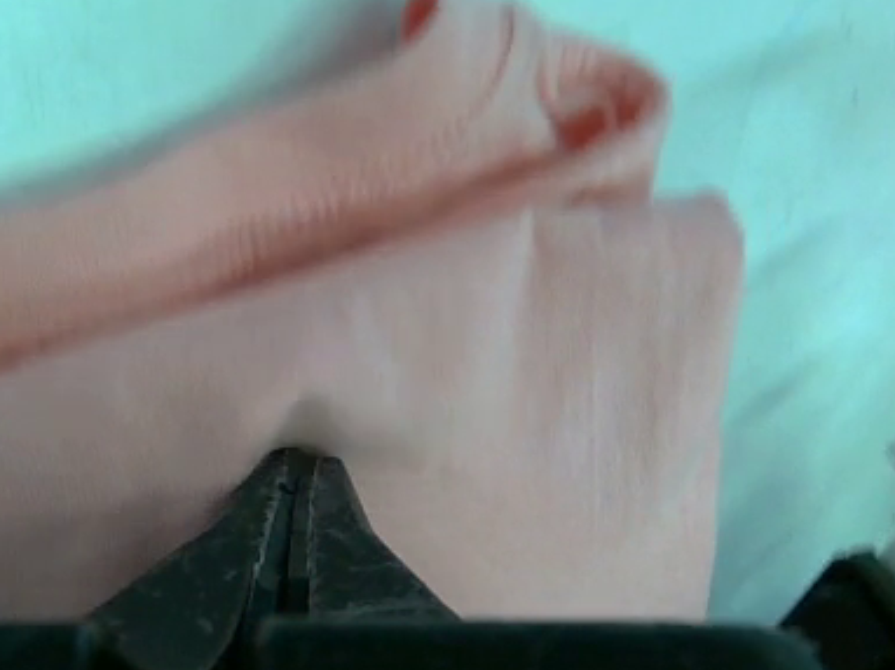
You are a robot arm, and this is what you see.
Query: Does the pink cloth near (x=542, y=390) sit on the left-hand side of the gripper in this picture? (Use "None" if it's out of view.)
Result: No
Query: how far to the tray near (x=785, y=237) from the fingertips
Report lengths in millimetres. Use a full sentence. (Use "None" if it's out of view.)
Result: None
